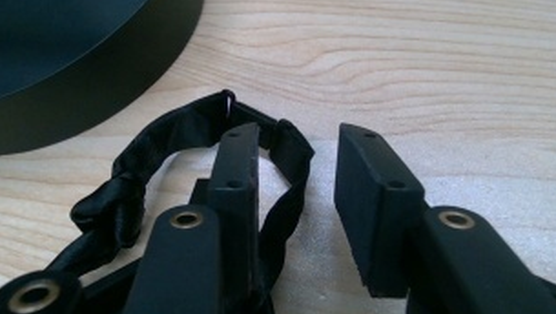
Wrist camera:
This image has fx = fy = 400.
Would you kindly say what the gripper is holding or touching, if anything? The gripper's jaws are apart with nothing visibly held between them, though it isn't clear whether the left jaw is touching the fabric behind it.
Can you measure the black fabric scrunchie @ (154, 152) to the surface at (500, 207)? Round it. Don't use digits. Ten centimetres.
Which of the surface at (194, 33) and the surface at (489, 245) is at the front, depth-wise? The surface at (489, 245).
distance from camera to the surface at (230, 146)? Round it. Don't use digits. Nine centimetres.
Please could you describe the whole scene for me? Two black gripper jaws with brass-coloured ring fittings reach in from the bottom over a pale, wood-grained surface. A loop of shiny black fabric, bunched and twisted in places, lies behind the left jaw. Part of a dark object with a curved rim is visible in the upper left corner.
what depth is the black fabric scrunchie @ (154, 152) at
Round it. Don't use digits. Eleven centimetres.
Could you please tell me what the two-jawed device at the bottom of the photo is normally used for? It is a gripper, normally used for grasping and moving objects.
